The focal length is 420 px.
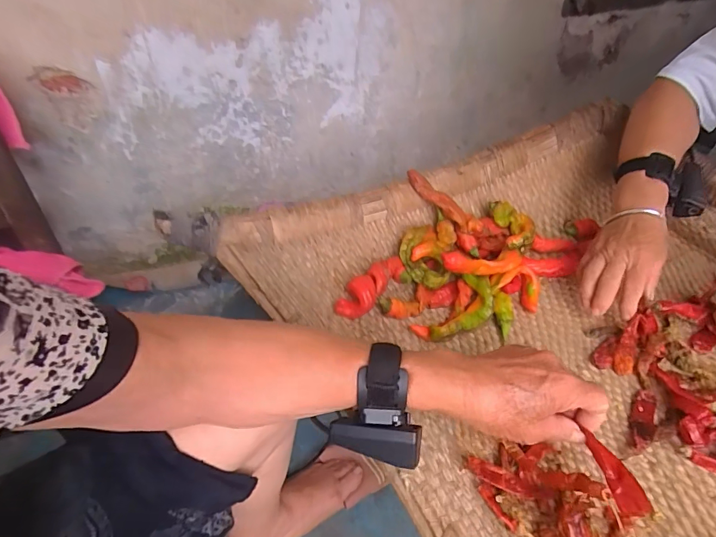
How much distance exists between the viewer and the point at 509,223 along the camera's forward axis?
0.539 meters

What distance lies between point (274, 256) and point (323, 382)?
224mm

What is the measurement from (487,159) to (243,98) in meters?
0.505

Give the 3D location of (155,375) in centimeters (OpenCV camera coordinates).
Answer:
(-12.2, 6.5, 26.0)

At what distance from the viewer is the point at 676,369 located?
1.387 feet

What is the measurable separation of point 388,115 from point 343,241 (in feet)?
1.835

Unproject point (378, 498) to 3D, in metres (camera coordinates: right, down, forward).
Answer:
(0.035, 0.376, 0.684)

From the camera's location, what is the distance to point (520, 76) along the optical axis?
1.087 meters

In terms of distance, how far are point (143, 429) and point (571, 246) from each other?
53.6cm

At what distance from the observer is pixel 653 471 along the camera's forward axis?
1.172 ft

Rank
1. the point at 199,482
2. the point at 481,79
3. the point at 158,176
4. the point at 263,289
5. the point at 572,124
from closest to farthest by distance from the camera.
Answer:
the point at 199,482 < the point at 263,289 < the point at 572,124 < the point at 158,176 < the point at 481,79

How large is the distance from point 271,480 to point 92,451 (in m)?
0.188

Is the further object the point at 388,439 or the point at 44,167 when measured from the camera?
the point at 44,167

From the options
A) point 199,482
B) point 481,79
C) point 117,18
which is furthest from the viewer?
point 481,79

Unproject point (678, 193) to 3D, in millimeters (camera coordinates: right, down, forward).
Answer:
(396, -93, 493)

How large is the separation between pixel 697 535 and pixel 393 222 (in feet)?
1.352

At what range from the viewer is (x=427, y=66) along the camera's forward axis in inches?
36.80

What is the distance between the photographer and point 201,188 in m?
0.884

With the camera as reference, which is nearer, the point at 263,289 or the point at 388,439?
the point at 388,439

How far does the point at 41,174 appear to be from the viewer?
2.377ft

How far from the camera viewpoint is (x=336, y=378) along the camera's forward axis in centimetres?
29.7

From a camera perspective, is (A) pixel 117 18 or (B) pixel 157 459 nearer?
(B) pixel 157 459

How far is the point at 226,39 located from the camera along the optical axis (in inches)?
29.53
